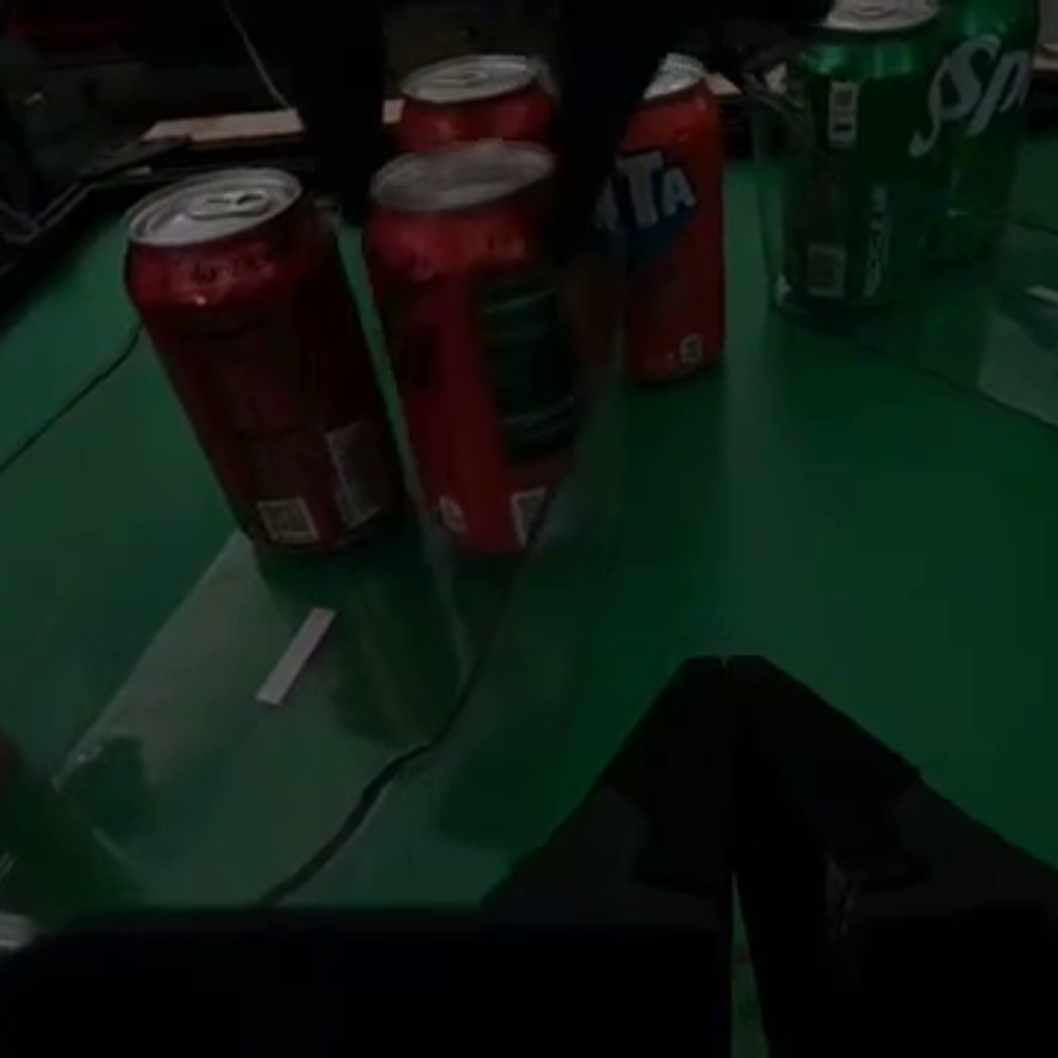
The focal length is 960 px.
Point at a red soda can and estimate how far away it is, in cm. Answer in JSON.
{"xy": [465, 283], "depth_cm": 25.8}
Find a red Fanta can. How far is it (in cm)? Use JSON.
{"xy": [662, 201], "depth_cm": 36.7}
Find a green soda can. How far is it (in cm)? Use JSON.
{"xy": [859, 74], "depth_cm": 37.4}
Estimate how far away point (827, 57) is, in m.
0.379
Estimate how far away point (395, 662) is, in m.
0.319
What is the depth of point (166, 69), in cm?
285.6
